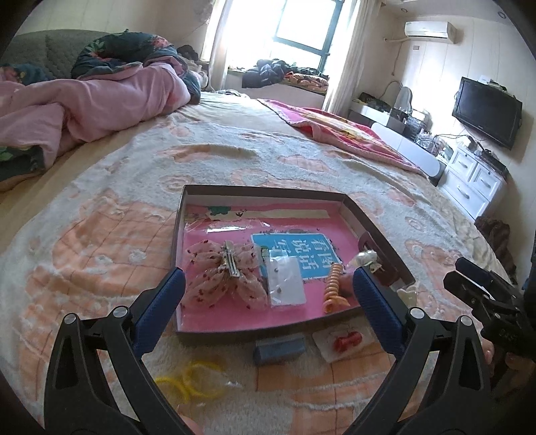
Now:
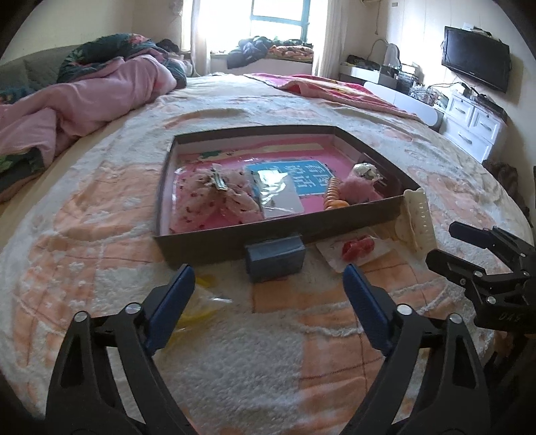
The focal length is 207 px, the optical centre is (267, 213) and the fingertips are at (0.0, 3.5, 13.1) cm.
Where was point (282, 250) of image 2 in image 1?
[286, 350]
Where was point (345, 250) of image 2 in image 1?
[336, 345]
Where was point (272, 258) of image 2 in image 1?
[277, 356]
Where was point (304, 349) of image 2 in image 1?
[292, 419]
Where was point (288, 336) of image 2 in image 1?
[282, 409]
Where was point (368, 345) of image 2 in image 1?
[341, 417]
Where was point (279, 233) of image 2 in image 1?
[284, 333]
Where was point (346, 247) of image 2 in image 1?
[337, 342]
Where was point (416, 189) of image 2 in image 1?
[409, 283]
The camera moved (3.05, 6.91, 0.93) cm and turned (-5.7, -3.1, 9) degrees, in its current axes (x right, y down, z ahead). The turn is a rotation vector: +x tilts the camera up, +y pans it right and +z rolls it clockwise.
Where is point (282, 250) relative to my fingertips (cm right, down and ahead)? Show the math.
Match in image 1: (286, 350)
Lens distortion: too large to triangulate
Estimated depth ≈ 14.3 cm
Right of the camera = (x - centre x) · depth / focal length = (282 - 267) · 14.3 / 207 = 1.0 cm
Down from the camera = (y - centre y) · depth / focal length = (250 - 213) · 14.3 / 207 = 2.6 cm
From the fingertips = (right, down, depth) - fingertips = (1.0, 2.6, 14.3) - (0.0, 3.5, 13.1) = (1.0, -0.9, 1.2) cm
Between the fingers? maybe
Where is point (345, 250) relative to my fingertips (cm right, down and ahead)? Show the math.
Match in image 1: (336, 345)
Lens distortion: too large to triangulate
Estimated depth ≈ 16.3 cm
Right of the camera ≈ 6.5 cm
Down from the camera ≈ 3.1 cm
From the fingertips = (right, down, depth) - fingertips = (6.5, 3.1, 16.3) - (0.0, 3.5, 13.1) = (6.5, -0.4, 3.2) cm
Between the fingers? no
